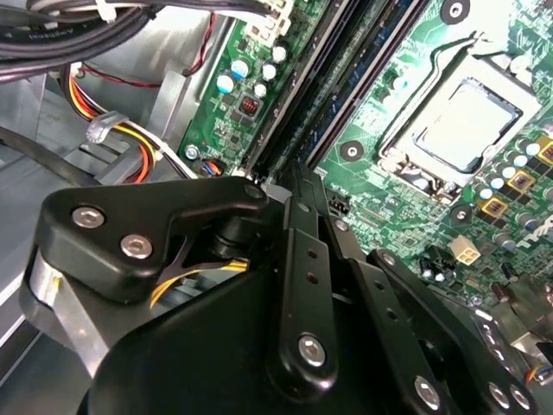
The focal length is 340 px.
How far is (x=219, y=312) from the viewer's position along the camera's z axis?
72 millimetres

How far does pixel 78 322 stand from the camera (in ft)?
0.229

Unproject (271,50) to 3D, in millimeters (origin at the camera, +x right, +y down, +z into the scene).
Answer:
(-2, -67, 147)

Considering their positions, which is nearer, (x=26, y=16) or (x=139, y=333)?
(x=139, y=333)

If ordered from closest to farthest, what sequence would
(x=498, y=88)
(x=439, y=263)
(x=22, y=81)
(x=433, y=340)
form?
(x=433, y=340), (x=22, y=81), (x=498, y=88), (x=439, y=263)

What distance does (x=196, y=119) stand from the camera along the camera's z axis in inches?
6.94

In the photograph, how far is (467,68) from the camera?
0.151 metres

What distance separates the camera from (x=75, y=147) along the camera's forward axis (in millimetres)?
155

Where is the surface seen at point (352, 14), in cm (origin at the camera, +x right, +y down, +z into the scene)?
(3.2, -8.0, 14.2)

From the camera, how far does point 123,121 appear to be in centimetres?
16.1

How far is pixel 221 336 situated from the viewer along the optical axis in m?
0.067

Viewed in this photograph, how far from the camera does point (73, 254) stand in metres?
0.069

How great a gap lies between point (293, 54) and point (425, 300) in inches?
4.42

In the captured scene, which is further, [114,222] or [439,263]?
[439,263]

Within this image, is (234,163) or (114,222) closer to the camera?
(114,222)

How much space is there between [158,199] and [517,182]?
0.176m

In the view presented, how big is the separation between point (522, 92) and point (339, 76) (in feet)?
0.274

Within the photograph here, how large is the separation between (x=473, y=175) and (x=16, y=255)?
19.5 cm

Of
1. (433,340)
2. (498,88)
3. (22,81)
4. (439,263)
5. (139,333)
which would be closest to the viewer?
(139,333)

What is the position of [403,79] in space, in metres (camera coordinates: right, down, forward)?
(0.060, -0.059, 0.159)

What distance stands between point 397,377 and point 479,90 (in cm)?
14.1

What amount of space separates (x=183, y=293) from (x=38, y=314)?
0.175 metres

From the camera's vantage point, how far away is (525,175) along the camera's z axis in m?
0.171
